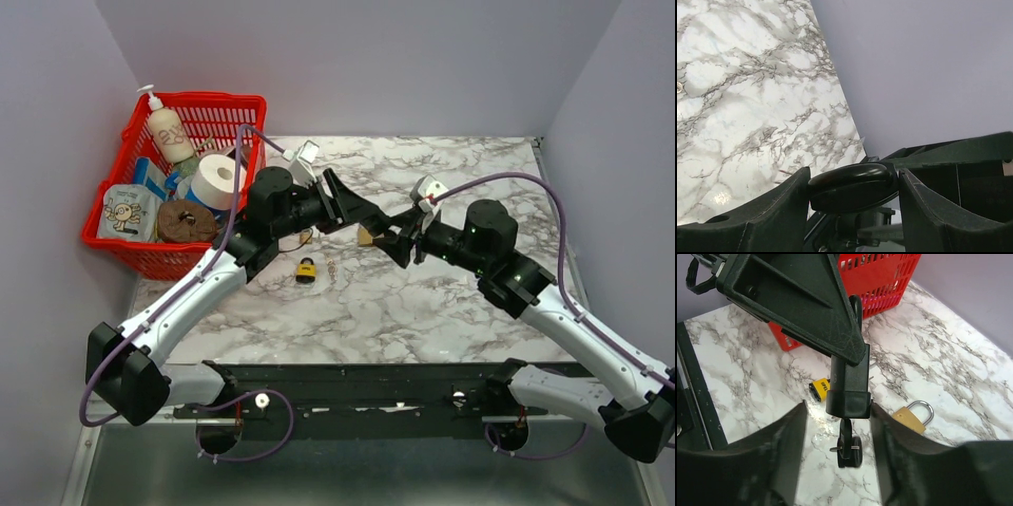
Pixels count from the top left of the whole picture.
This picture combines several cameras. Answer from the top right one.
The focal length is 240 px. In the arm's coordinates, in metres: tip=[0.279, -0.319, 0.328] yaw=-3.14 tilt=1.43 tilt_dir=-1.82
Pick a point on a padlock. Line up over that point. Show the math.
Padlock: pixel (852, 187)
Where the gripper would land: (855, 172)
Error right in the image ≈ -0.013 m
Error up in the image ≈ -0.012 m
Image right, in the arm's axes = (cos(yaw), sin(yaw)) = (cos(-3.14), sin(-3.14)) = (-1.000, -0.002)
Image up, in the arm's axes = (-sin(yaw), cos(yaw)) = (0.002, -1.000)
Move = error right × image right + error up × image up = -0.013 × (-1.000, -0.002) + (-0.012) × (0.002, -1.000) = (0.013, 0.012) m
Target = tip + move = (0.279, -0.319) + (0.013, 0.012) = (0.292, -0.307) m
Distance to move = √(0.013² + 0.012²) = 0.018 m
Lined up before moving (within 0.02 m)? 0.018 < 0.02, so yes
